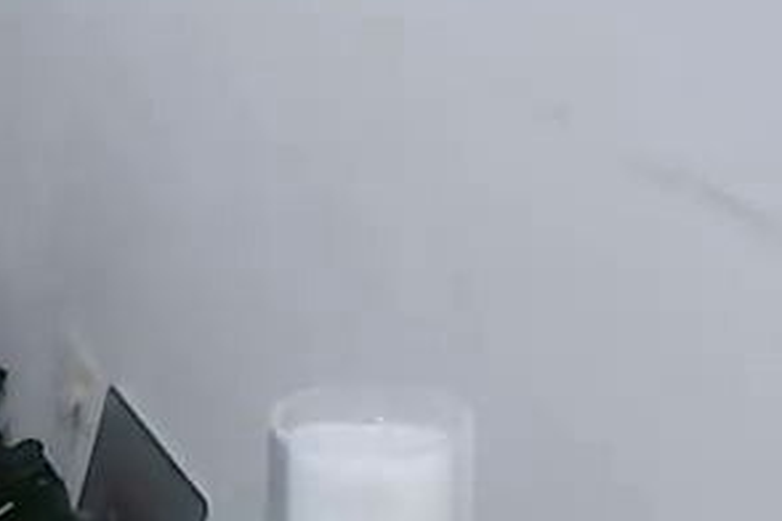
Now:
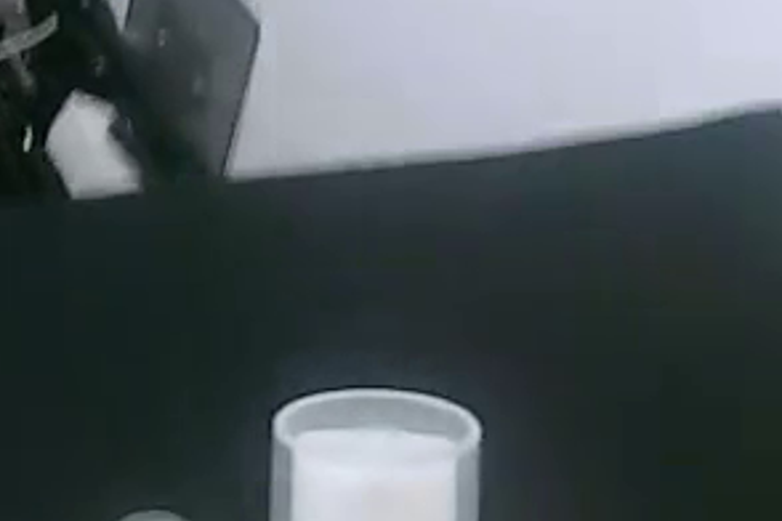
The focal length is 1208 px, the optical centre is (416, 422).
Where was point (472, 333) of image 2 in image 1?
out of view
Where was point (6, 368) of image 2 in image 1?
out of view
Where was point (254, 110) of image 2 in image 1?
out of view
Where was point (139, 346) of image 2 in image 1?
out of view
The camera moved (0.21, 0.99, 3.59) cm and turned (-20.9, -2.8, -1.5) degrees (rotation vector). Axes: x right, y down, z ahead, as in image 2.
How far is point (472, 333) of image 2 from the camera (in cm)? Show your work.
In image 1: out of view, so can't triangulate
Estimated depth ≈ 52.0 cm
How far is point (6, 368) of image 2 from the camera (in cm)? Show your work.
In image 1: out of view, so can't triangulate
Estimated depth ≈ 44.0 cm
